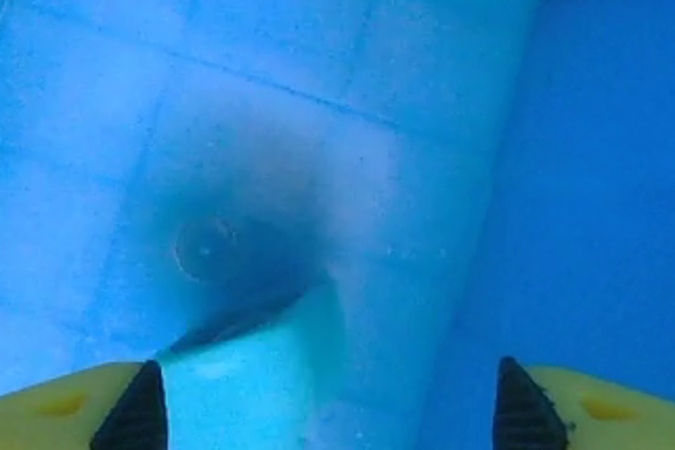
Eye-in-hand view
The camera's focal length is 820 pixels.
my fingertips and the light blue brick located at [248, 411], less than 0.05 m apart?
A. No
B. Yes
A. No
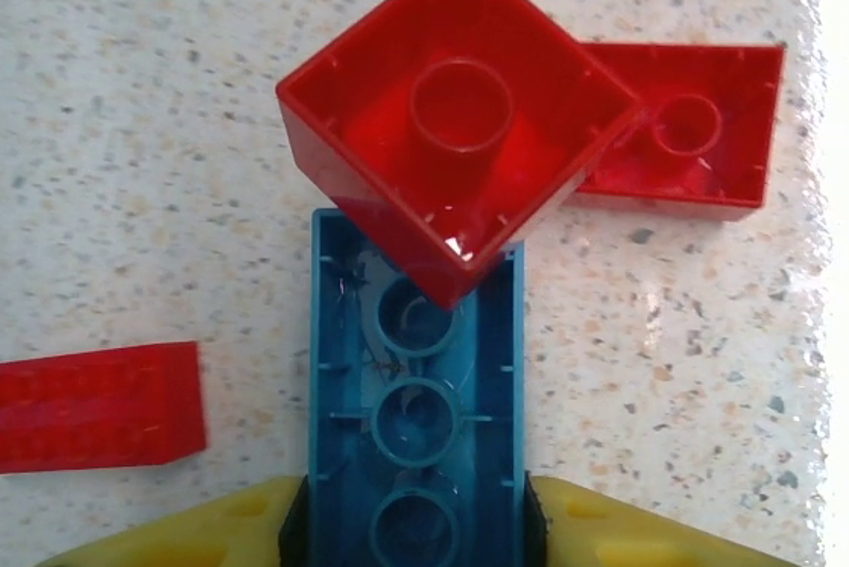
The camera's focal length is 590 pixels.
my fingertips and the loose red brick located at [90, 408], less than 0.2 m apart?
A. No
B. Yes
B. Yes
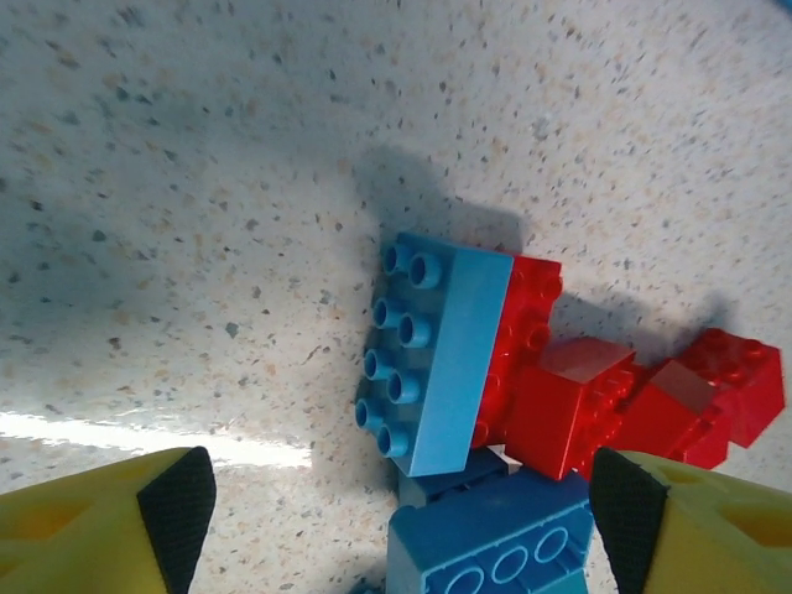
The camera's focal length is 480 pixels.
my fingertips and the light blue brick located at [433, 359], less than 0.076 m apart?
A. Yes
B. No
A. Yes
